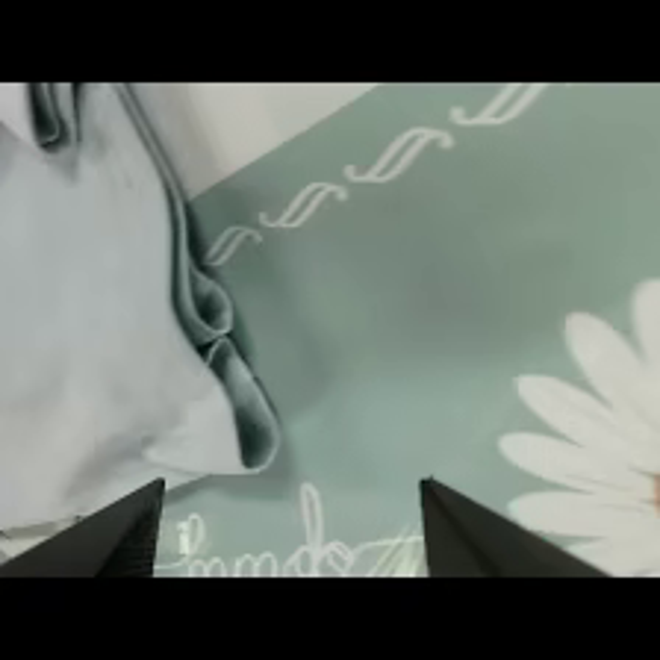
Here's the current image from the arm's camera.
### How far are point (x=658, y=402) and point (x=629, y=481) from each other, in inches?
1.1 inches.

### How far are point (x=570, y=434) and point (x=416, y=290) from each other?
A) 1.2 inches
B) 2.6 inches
B

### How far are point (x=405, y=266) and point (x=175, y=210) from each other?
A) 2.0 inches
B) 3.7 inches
B

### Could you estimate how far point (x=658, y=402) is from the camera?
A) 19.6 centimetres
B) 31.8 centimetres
A

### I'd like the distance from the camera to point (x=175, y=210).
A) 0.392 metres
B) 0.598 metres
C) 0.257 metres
C

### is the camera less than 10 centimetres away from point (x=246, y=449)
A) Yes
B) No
B

